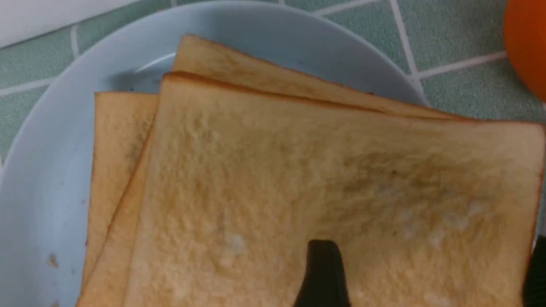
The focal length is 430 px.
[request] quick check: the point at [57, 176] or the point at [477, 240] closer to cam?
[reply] the point at [477, 240]
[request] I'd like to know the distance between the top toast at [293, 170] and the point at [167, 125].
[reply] 0.047 meters
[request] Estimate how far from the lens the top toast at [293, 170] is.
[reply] 0.141 meters
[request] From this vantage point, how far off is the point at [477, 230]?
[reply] 0.123 meters
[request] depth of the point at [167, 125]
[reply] 0.151 meters
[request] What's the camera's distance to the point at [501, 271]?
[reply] 0.119 meters
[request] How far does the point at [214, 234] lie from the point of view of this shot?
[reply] 0.141 meters
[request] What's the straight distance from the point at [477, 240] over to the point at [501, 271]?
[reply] 0.010 meters
